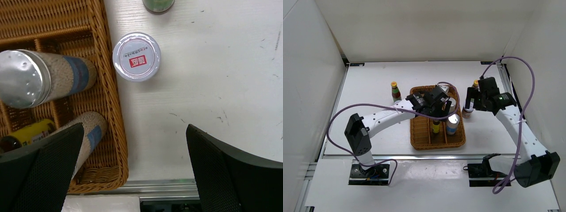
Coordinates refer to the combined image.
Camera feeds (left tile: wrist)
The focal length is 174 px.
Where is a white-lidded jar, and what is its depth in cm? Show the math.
Pixel: (135, 56)
Endpoints: (136, 31), (136, 81)
Span in the image = 81 - 31 = 50 px
Real span ≈ 6.0 cm
Depth = focal length × real span / span in the image = 174 × 6.0 / 50 = 20.9 cm
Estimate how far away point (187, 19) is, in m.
0.284
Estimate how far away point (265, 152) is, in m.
0.330
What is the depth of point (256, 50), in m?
0.287
